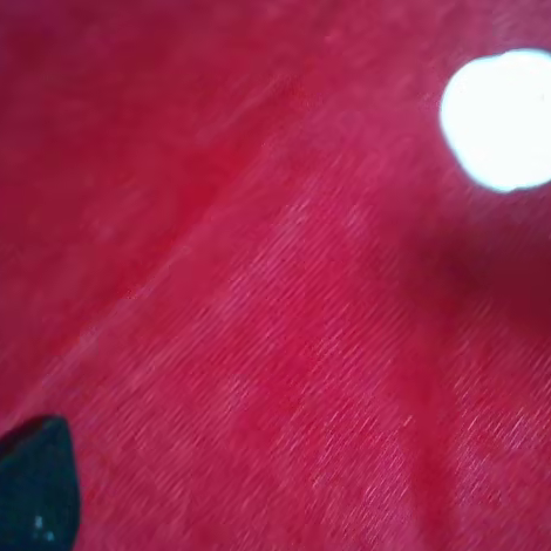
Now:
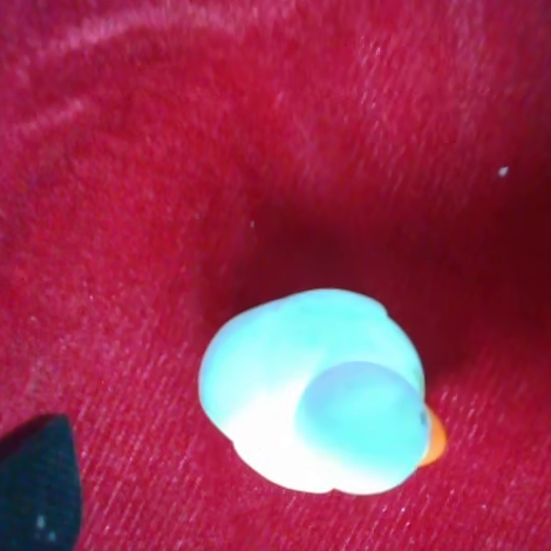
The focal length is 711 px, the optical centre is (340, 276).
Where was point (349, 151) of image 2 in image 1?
out of view
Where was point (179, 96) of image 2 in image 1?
out of view
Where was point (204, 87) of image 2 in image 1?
out of view
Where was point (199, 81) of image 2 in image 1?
out of view
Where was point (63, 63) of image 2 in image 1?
out of view
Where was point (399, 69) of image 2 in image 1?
out of view
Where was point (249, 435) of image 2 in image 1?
[470, 136]
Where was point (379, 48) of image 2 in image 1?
out of view
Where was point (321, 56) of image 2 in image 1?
out of view
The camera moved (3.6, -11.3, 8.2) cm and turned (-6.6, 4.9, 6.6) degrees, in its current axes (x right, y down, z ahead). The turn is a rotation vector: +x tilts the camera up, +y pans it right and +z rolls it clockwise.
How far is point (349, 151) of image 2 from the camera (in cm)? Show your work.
Match in image 1: out of view, so can't triangulate
Depth by eye ≈ 16.9 cm
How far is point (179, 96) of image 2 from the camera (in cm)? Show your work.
Match in image 1: out of view, so can't triangulate
Depth by eye ≈ 16.6 cm
